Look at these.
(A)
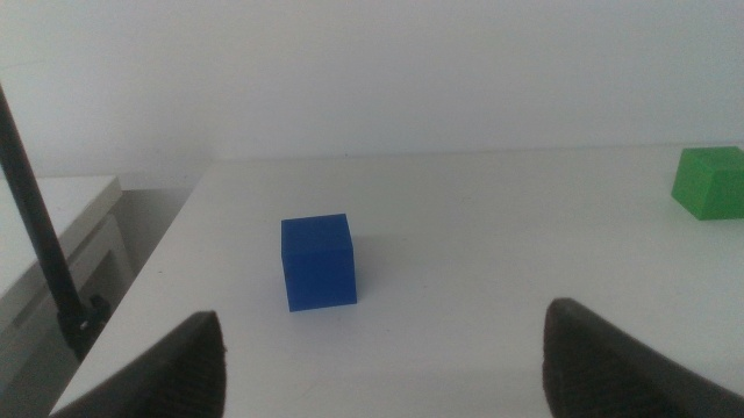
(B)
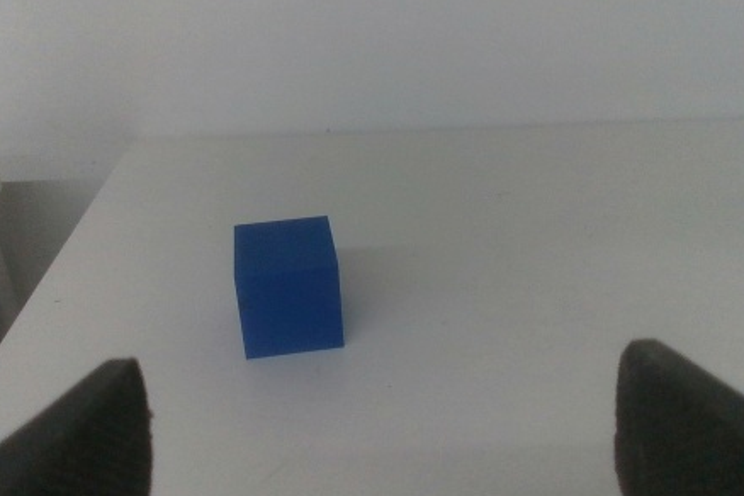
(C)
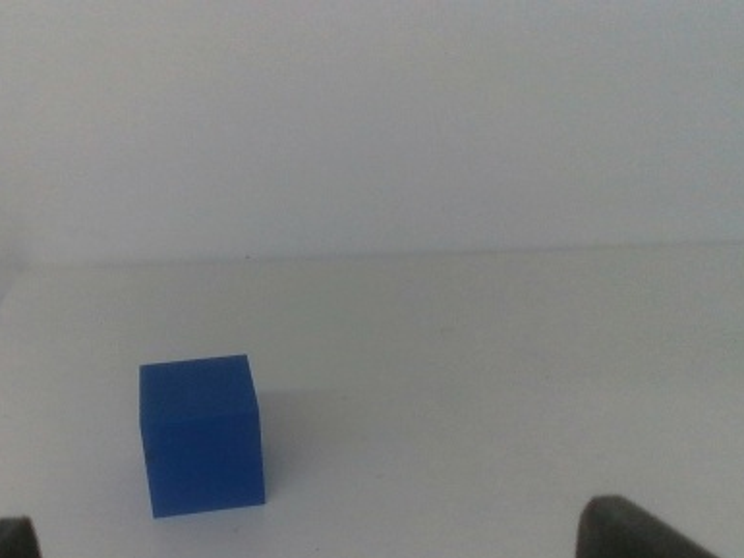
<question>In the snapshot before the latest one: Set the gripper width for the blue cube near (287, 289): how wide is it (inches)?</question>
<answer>roughly 1.9 inches</answer>
